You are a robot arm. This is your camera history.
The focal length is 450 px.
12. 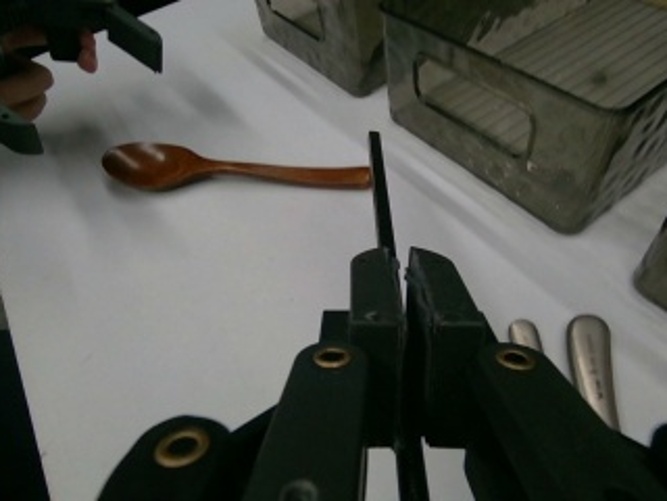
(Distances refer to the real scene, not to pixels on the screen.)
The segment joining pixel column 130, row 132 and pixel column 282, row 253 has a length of 18.9 cm.
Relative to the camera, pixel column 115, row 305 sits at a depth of 25.5 cm.
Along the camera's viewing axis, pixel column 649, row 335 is 19.0 cm out.
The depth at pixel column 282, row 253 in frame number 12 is 25.6 cm.
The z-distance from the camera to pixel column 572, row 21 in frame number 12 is 35.0 cm.
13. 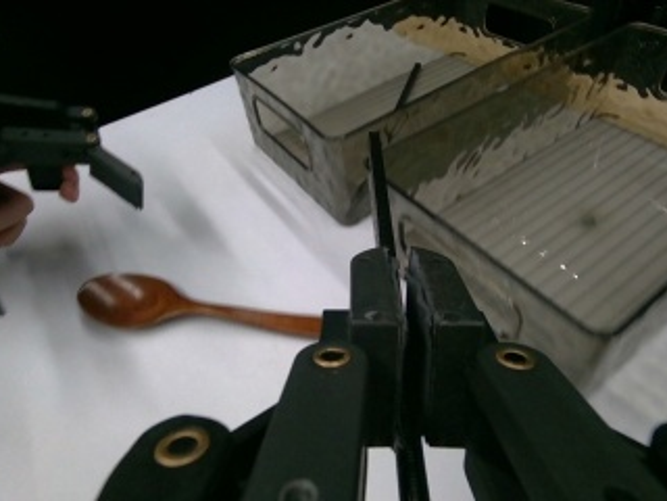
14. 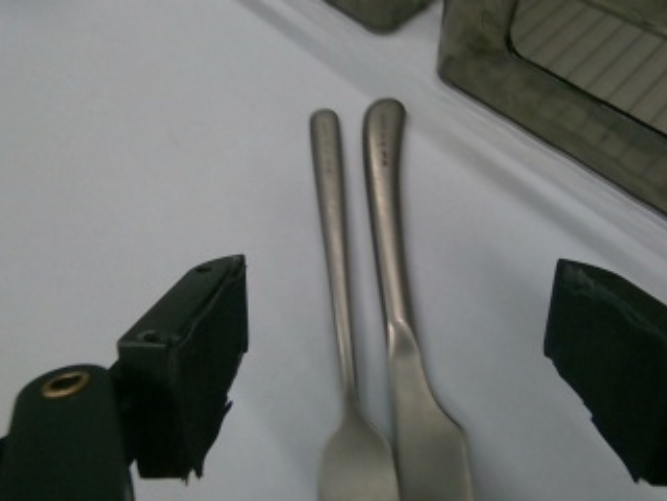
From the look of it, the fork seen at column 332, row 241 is 17.1 cm from the camera.
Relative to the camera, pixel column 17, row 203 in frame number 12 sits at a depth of 32.6 cm.
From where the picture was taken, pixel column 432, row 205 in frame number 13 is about 31.5 cm away.
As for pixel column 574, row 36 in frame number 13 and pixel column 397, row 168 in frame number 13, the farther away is pixel column 574, row 36 in frame number 13.
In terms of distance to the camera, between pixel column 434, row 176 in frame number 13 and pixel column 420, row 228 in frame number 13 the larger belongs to pixel column 434, row 176 in frame number 13.
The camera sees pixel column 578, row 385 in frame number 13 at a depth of 19.4 cm.
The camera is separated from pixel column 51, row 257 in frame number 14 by 18.3 cm.
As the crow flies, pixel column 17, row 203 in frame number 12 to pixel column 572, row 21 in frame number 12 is 43.8 cm.
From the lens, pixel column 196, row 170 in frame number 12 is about 29.5 cm away.
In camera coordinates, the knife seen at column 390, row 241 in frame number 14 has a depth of 16.8 cm.
